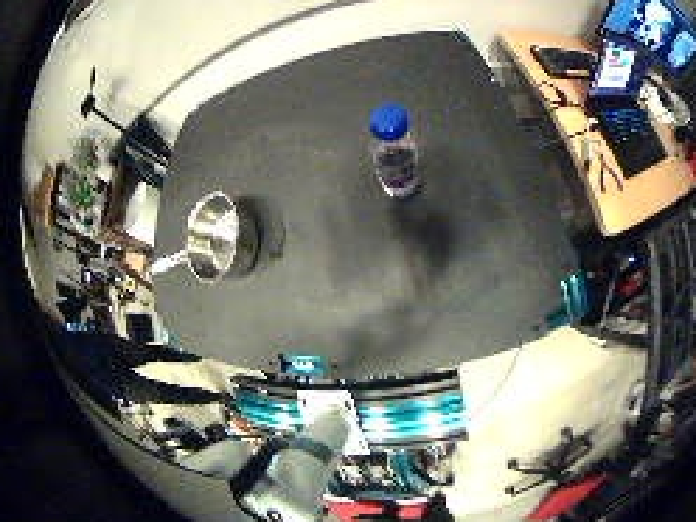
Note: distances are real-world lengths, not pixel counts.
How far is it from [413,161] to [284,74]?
62.3 centimetres

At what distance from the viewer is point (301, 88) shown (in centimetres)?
49.0

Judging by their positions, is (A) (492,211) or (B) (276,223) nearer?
(A) (492,211)

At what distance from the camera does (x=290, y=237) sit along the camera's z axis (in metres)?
0.445

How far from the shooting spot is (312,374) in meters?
0.413

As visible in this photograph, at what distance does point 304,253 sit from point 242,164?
0.319 meters

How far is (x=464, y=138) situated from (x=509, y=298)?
32.4 cm

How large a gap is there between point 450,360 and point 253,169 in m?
0.590

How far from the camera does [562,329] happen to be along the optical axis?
29.06 inches

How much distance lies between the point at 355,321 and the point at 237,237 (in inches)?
10.21

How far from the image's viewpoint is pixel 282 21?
0.381 meters

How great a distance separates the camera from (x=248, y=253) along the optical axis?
43.5 centimetres

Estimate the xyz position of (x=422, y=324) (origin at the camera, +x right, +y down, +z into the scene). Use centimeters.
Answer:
(11.8, 11.1, 35.4)

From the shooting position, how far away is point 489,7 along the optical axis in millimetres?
232

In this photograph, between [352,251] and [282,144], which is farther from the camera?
[282,144]

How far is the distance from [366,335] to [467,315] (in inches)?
6.79

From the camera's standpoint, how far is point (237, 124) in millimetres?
558

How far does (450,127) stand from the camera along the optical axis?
0.349 m

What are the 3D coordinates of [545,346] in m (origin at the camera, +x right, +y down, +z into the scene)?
(0.882, 0.507, 0.763)

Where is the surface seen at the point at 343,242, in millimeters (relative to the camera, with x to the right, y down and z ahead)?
(-8, -33, 407)

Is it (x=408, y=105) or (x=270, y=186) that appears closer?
(x=408, y=105)
